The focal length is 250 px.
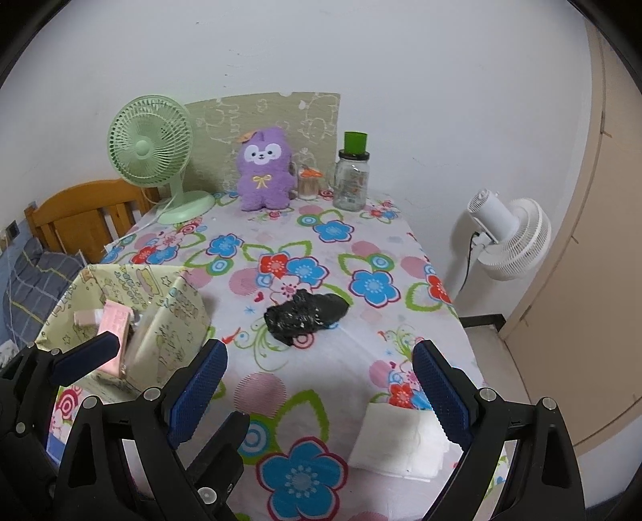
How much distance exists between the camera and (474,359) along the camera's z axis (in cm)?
27.3

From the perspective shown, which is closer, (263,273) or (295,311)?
(295,311)

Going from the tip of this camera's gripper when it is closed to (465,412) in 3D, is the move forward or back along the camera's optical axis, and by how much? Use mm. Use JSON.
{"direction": "back", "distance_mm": 69}

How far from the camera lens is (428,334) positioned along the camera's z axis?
30.7 centimetres

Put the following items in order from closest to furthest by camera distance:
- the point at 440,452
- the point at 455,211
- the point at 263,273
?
the point at 440,452
the point at 263,273
the point at 455,211

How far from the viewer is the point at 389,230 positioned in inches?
20.27

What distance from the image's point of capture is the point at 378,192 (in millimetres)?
691

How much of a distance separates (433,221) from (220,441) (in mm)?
842

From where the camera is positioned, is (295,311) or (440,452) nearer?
(440,452)

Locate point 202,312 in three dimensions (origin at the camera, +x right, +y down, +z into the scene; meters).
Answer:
(-0.145, 0.047, 0.281)

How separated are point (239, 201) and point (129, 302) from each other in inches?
16.36

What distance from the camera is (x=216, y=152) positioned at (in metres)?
0.59

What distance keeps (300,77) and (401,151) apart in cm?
34.7

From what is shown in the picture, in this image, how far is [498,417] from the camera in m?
0.05

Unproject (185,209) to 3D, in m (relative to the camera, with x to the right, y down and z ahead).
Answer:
(-0.332, -0.163, 0.536)

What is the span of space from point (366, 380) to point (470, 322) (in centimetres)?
120.9

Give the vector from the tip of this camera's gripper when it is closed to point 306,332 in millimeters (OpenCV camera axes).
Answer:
(-16, 34, 166)

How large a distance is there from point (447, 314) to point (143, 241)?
2.084 ft

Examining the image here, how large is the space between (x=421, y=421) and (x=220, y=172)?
0.73 metres

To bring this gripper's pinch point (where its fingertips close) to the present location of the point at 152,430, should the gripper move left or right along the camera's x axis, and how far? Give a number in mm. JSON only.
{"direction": "left", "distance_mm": 51}

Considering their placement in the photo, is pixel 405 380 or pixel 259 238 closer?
pixel 405 380

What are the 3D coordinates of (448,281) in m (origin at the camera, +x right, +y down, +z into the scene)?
(0.545, 0.029, 0.938)

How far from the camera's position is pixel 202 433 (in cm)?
19.6

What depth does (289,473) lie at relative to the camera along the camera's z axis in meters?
0.17

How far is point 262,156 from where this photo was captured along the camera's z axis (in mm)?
529

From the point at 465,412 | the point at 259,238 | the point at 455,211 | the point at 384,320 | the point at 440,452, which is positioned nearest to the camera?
the point at 465,412

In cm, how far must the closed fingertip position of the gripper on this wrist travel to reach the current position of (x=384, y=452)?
14.7
